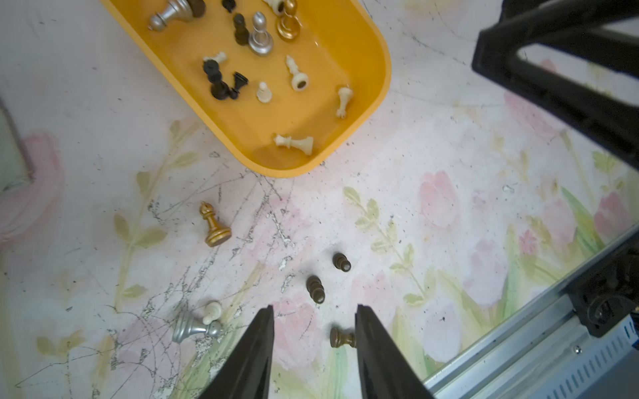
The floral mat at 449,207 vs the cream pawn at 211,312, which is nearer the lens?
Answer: the cream pawn
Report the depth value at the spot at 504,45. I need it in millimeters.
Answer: 89 mm
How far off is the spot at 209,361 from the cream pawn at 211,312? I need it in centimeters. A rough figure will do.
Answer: 5 cm
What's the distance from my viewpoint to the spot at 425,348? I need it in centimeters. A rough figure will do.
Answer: 26 cm
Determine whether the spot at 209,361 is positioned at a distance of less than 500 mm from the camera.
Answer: yes
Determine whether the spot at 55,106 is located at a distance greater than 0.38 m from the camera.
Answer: no
